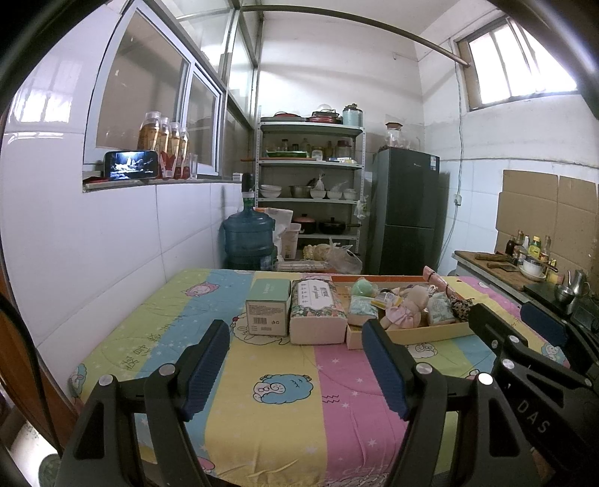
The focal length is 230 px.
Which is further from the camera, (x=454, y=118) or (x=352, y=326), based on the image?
(x=454, y=118)

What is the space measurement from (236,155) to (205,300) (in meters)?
1.73

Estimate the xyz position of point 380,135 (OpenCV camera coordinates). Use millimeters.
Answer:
(928, -1407, 2166)

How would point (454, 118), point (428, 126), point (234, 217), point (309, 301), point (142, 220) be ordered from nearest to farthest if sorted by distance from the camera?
1. point (309, 301)
2. point (142, 220)
3. point (234, 217)
4. point (454, 118)
5. point (428, 126)

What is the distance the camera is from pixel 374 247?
2175mm

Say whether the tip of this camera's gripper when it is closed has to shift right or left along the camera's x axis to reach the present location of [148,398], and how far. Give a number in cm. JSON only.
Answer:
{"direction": "left", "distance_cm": 4.7}

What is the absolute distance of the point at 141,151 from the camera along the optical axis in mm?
403

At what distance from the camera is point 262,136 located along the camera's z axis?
7.022 feet

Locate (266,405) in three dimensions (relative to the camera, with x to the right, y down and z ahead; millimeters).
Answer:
(-36, 168, 230)

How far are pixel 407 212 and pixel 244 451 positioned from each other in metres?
2.15

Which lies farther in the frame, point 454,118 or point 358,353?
point 454,118

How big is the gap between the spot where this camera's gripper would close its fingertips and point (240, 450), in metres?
0.17

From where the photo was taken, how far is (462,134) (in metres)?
1.50

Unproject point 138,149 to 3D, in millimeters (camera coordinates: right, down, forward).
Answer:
(-396, -280, 420)

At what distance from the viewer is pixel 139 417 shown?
17.5 centimetres

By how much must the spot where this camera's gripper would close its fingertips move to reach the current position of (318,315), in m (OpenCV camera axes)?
(0.031, 0.043, 0.195)

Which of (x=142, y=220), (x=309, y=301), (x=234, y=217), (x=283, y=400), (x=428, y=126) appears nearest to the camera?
(x=283, y=400)

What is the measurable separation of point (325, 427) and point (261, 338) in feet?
0.61

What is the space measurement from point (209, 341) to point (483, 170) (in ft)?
7.14

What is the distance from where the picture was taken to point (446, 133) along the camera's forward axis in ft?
5.71

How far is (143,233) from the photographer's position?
46.0 centimetres

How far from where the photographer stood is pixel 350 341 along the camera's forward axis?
0.32m

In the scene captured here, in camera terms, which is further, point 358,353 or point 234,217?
point 234,217

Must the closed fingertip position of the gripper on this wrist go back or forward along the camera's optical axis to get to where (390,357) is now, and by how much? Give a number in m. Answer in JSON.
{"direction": "back", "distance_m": 0.053}

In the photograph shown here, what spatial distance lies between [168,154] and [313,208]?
1.87 m

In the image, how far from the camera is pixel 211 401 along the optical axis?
0.741ft

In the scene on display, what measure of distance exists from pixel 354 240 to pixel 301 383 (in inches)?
81.45
